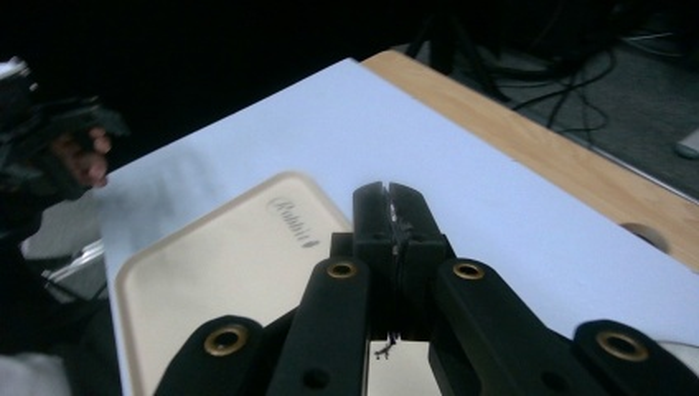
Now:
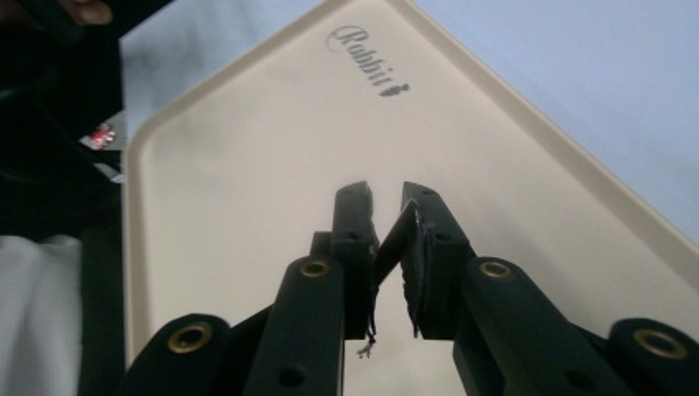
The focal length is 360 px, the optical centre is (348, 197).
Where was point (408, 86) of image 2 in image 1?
[318, 242]
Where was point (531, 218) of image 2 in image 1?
hidden
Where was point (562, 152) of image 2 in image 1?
hidden
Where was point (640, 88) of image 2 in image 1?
hidden
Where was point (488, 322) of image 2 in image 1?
on the gripper
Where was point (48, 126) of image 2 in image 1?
[18, 255]
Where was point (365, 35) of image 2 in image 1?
[292, 205]
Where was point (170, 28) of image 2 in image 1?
[141, 179]
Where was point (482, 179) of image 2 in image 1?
hidden
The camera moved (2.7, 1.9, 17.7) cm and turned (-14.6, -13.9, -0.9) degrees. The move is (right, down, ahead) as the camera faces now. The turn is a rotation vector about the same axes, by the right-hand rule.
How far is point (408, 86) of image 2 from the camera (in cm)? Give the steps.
In image 1: (318, 242)
Lens distortion: small
With the camera's turn undone = (318, 242) rotated by (14.6, 13.9, 0.9) degrees = (406, 150)
Disparity in y = 150 - 86 = 64 px
Pixels from centre = 150 - 197 = -47 px
Depth = (focal length * move down - pixels from centre * move ahead) / disparity = (360 * 1.9 - (-47) * 17.7) / 64 = (684 - (-831.9)) / 64 = 1515.9 / 64 = 23.7 cm
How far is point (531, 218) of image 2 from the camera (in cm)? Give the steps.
In image 1: hidden, so can't triangulate
Depth by eye: about 17.4 cm
